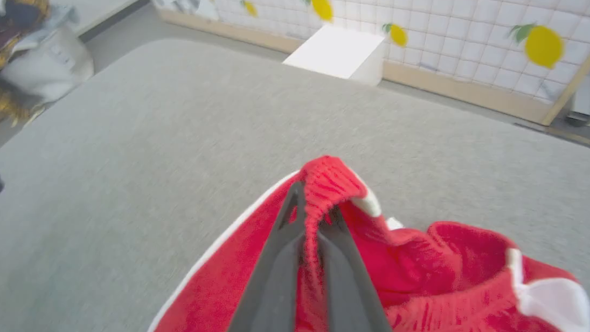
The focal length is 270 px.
the lemon-print panel @ (438, 20) camera depth - 0.598m
pixel (61, 180) camera depth - 0.331m
pixel (80, 226) camera depth - 0.282m
pixel (182, 81) camera depth - 0.409m
pixel (67, 73) camera depth - 1.132m
pixel (401, 110) camera depth - 0.292m
